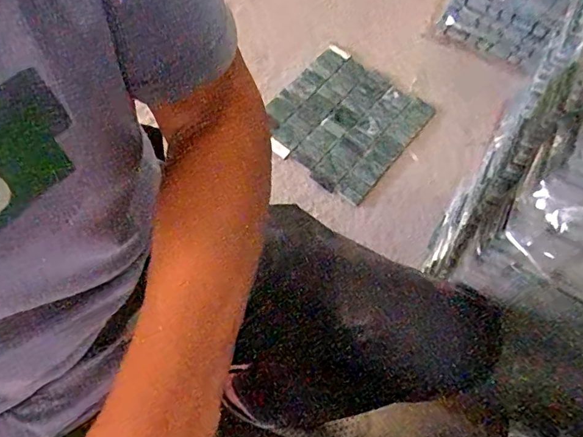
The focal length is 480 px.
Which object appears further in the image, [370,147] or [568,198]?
[370,147]

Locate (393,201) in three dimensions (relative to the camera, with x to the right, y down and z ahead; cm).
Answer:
(22.7, -3.8, 107.9)

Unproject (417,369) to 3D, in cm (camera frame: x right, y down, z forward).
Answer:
(13.2, 15.7, 50.3)

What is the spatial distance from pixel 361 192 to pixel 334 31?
0.463 metres

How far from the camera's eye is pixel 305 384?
0.575 meters

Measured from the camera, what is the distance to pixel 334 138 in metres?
1.034

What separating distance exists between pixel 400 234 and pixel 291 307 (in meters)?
0.557

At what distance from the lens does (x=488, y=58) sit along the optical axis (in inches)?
44.39

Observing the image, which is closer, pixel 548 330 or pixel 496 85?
pixel 548 330

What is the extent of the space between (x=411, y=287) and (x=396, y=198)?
61.4 cm

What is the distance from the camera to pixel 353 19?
122.8 centimetres

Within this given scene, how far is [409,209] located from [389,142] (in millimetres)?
155

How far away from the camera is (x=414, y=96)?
1.113 metres

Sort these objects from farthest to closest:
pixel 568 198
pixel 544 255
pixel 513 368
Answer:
1. pixel 513 368
2. pixel 544 255
3. pixel 568 198

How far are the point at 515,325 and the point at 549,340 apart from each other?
0.088ft

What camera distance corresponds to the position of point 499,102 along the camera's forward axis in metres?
1.100

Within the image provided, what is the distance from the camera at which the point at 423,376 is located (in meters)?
0.502

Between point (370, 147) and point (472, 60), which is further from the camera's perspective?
point (472, 60)

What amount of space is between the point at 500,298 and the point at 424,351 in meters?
0.112

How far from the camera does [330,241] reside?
0.516 meters

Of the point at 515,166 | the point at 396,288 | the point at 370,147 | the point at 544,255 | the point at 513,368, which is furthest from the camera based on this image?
the point at 370,147

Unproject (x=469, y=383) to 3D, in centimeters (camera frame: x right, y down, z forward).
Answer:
(17.7, 16.4, 48.0)

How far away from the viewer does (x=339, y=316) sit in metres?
0.544
